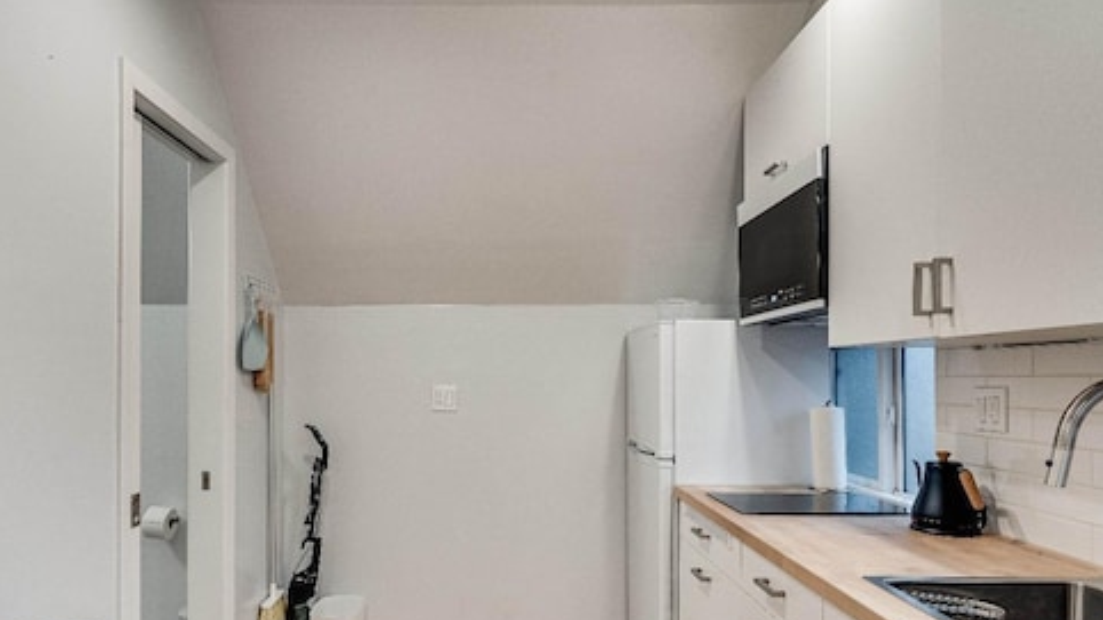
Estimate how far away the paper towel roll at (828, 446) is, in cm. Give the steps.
Edges: (826, 403), (830, 490)
True size ≈ 29.9 cm
Size in pixels = √((830 − 826)² + (490 − 403)²) = 87 px
Focal length ≈ 730 px
Depth = focal length × true size / size in pixels = 730 × 29.9 / 87 = 250.9 cm
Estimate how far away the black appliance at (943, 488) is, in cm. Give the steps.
Edges: (945, 450), (945, 535)
True size ≈ 21.1 cm
Size in pixels = 535 − 450 = 85 px
Depth = focal length × true size / size in pixels = 730 × 21.1 / 85 = 181.2 cm
